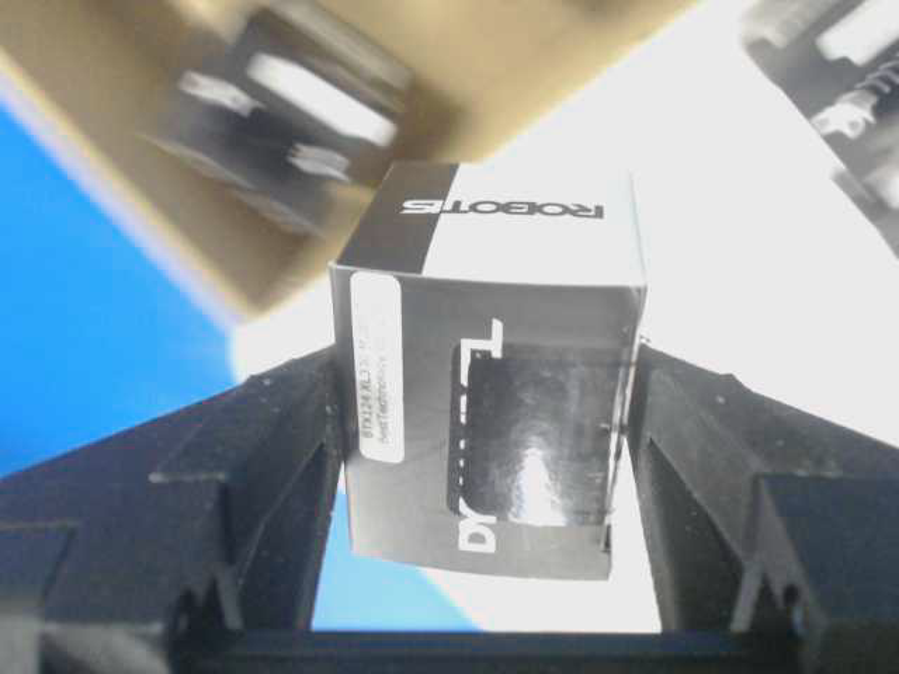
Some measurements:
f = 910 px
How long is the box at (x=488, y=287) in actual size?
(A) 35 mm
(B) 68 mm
(B)
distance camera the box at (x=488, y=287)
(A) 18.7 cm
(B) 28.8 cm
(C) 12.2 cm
(C)
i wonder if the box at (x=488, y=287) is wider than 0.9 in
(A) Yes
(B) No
(A)
